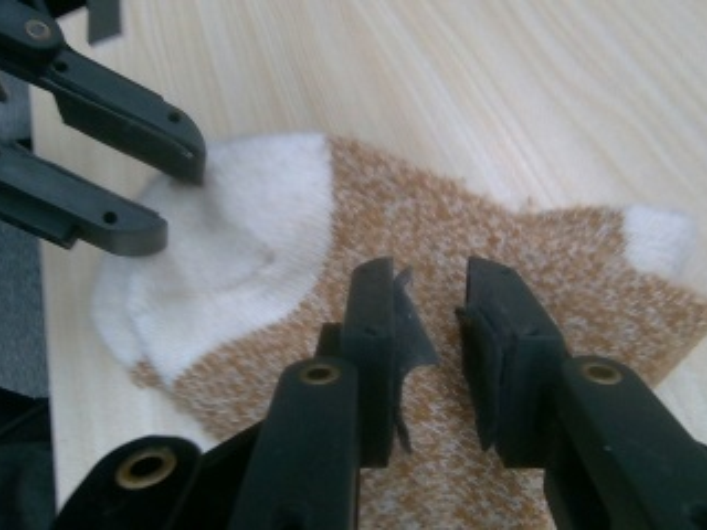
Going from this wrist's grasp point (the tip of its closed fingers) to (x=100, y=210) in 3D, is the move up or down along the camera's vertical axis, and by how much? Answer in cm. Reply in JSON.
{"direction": "up", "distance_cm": 2.4}

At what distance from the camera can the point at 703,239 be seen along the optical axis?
0.549 feet

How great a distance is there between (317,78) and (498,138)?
0.097 metres

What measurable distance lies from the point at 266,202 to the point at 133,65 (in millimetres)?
147

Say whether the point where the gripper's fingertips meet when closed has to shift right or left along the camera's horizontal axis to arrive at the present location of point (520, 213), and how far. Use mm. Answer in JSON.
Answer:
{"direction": "right", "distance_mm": 50}

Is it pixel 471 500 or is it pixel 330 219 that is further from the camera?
pixel 330 219

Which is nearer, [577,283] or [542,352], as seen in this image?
[542,352]

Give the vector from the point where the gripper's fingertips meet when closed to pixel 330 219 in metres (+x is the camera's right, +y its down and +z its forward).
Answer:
(-0.025, -0.025, 0.080)

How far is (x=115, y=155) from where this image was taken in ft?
0.844

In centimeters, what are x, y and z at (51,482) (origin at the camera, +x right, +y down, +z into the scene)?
(-17.9, 13.0, 29.8)

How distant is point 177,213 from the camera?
21.1cm

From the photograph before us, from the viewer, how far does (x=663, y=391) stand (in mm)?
154

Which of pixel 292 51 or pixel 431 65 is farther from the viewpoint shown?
pixel 292 51

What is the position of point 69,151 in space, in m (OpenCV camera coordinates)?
(-0.152, -0.061, 0.267)

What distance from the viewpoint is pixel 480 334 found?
88 mm

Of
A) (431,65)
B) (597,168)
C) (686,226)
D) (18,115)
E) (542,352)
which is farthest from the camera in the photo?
(18,115)

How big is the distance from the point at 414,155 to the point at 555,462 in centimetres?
16.1

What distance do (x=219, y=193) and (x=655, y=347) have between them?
17.4 centimetres

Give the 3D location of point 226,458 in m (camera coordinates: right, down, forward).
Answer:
(-0.016, 0.025, 0.062)

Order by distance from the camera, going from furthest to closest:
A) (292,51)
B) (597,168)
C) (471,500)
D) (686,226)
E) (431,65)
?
(292,51) → (431,65) → (597,168) → (686,226) → (471,500)

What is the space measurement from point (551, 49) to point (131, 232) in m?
0.193

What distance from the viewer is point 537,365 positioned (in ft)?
0.239

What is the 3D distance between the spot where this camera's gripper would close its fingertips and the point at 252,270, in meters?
0.102

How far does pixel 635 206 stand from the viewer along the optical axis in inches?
6.85

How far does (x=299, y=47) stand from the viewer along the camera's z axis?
0.252m

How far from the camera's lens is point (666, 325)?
0.494ft

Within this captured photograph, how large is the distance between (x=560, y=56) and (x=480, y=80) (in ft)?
0.122
